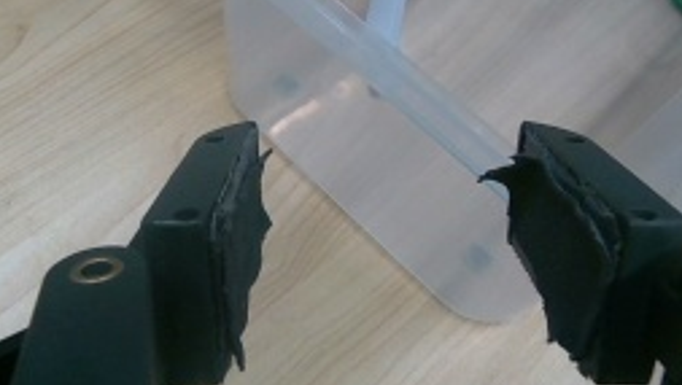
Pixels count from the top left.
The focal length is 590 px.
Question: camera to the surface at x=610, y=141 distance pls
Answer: 0.296 m

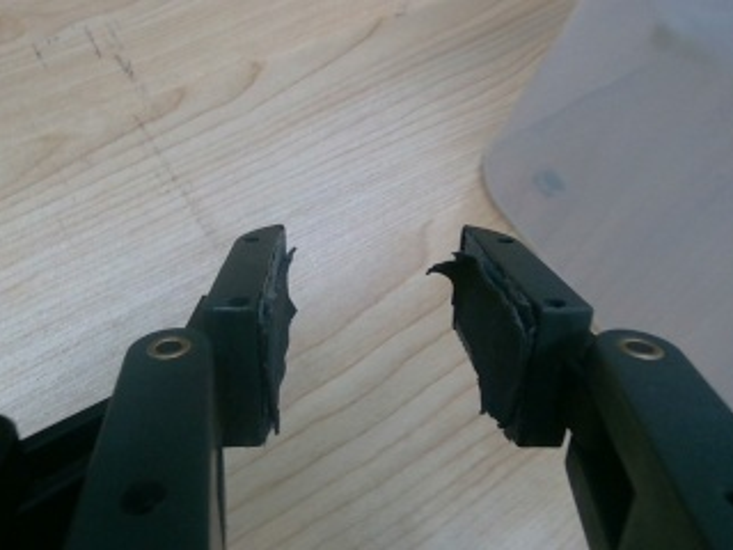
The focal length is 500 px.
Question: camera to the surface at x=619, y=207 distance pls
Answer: 0.156 m

